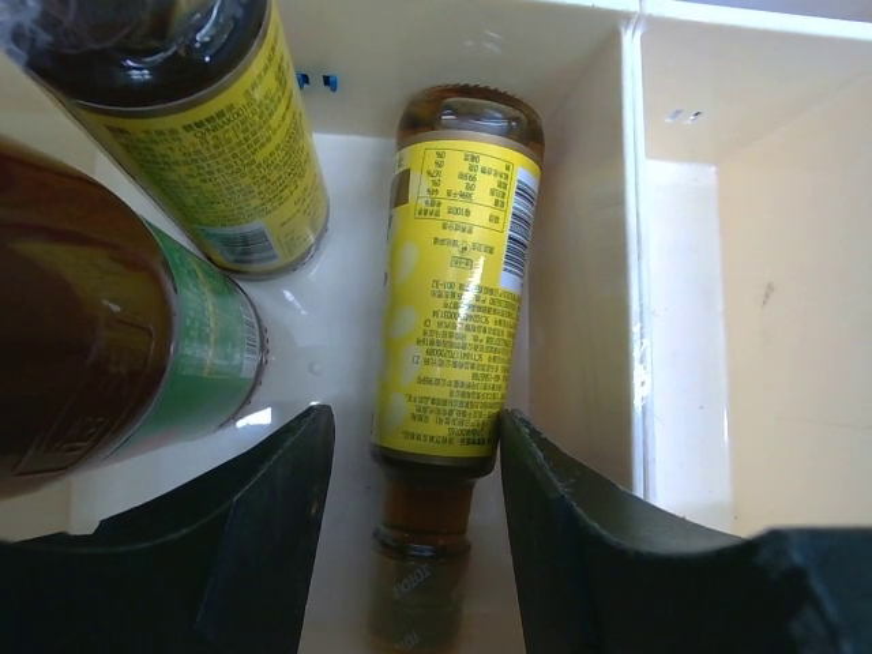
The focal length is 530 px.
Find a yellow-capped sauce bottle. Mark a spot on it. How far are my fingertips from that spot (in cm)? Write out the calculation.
Where the fingertips would meet: at (415, 419), depth ≈ 14.8 cm
Yellow-capped sauce bottle: at (470, 142), depth ≈ 13.3 cm
Ahead = object depth − fingertip depth = 13.3 − 14.8 = -1.5 cm
Right of the fingertips ≈ 1.5 cm
Down from the fingertips ≈ -7.2 cm
Total distance = √(ahead² + right² + down²) = √((-1.5)² + 1.5² + (-7.2)²) = 7.5 cm
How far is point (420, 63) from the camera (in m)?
0.14
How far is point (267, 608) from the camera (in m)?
0.09
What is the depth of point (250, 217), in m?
0.12
